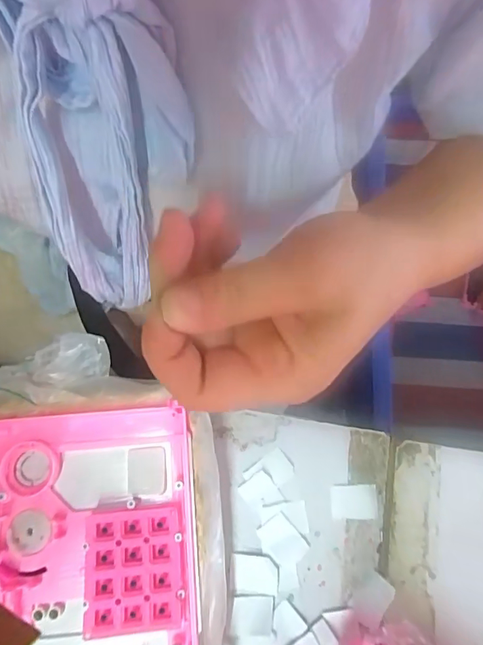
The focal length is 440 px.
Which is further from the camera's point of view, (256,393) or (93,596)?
(93,596)

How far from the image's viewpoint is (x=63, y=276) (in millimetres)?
350

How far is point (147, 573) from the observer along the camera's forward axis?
24.2 cm

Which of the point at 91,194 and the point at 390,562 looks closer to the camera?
the point at 91,194

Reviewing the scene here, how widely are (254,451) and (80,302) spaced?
0.588 feet

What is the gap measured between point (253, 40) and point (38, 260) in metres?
0.27

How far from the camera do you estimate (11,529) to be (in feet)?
0.82

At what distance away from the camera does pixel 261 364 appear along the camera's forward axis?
0.17 m

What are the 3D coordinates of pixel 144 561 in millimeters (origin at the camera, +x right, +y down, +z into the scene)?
(-53, 131, 243)

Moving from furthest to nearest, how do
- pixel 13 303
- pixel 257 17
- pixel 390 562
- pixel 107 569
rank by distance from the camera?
pixel 13 303 > pixel 390 562 > pixel 107 569 > pixel 257 17

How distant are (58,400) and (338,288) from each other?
188mm

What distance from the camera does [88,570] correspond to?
0.24 metres

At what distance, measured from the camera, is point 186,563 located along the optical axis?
0.799ft

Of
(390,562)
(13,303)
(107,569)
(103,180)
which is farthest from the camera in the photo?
(13,303)

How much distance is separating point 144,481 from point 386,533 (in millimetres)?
154

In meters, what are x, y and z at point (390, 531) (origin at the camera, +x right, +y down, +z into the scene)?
(0.093, 0.130, 0.276)

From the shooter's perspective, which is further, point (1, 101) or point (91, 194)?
point (91, 194)

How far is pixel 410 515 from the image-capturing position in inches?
10.93

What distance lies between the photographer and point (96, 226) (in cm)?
24.1

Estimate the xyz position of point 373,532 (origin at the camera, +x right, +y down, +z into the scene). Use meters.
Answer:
(0.085, 0.135, 0.285)

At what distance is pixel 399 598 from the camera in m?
0.26

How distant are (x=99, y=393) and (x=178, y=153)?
0.501 ft

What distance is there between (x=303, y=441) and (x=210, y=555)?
3.62 inches
